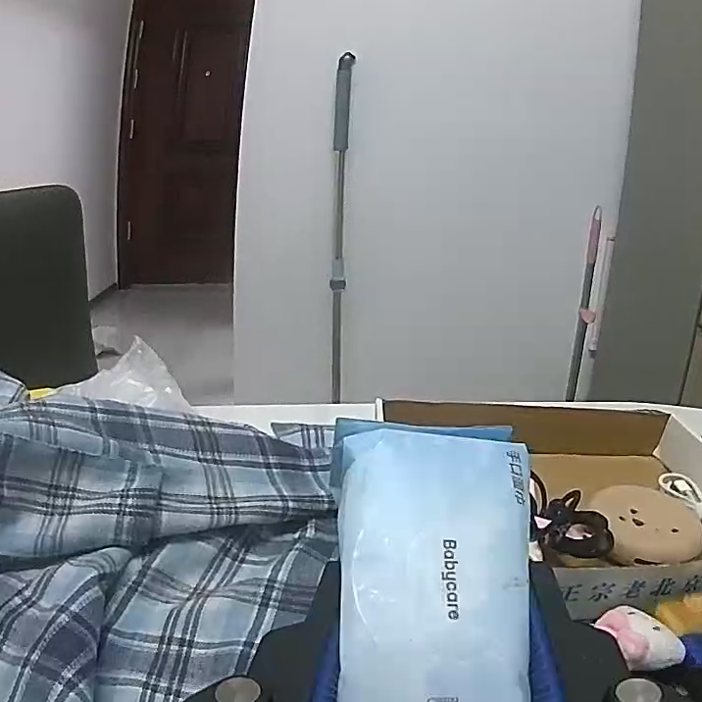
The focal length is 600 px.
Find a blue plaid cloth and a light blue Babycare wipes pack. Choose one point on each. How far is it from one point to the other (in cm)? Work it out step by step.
Blue plaid cloth: at (83, 559), depth ≈ 25.5 cm
Light blue Babycare wipes pack: at (431, 524), depth ≈ 10.9 cm
Difference across the image ≈ 18.1 cm
Depth difference = 25.5 - 10.9 = 14.6 cm
Distance = sqrt(difference across the image^2 + depth difference^2) = sqrt(18.1^2 + 14.6^2) = 23.3 cm
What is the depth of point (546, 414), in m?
0.45
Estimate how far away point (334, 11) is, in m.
1.15
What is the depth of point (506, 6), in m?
1.20
